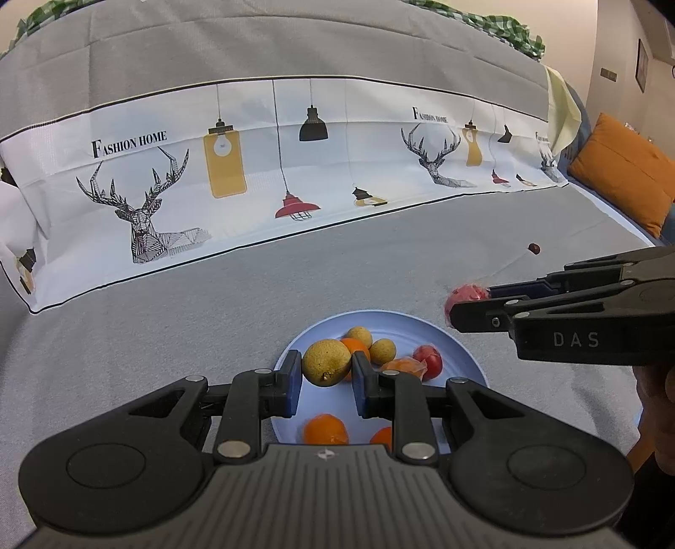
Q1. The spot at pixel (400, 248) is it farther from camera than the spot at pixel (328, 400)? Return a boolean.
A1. true

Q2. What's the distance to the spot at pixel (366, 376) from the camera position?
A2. 113 mm

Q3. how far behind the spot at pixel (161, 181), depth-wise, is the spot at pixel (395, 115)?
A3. 144 mm

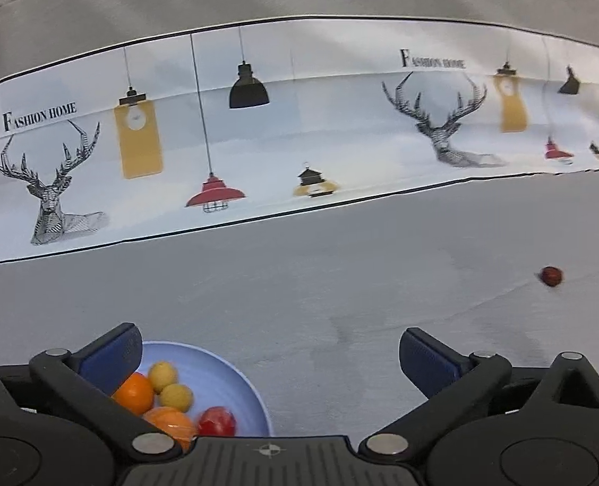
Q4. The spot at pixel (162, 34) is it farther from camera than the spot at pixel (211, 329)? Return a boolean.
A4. true

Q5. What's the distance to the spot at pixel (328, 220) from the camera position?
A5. 484 mm

